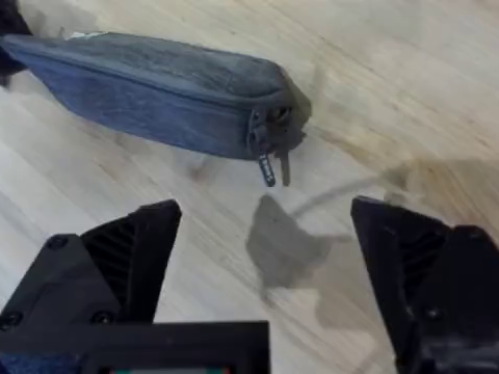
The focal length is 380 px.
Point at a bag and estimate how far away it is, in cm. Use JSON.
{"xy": [200, 99], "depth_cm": 23.0}
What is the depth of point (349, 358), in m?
0.290
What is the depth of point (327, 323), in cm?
29.6
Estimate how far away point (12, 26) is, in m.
0.284
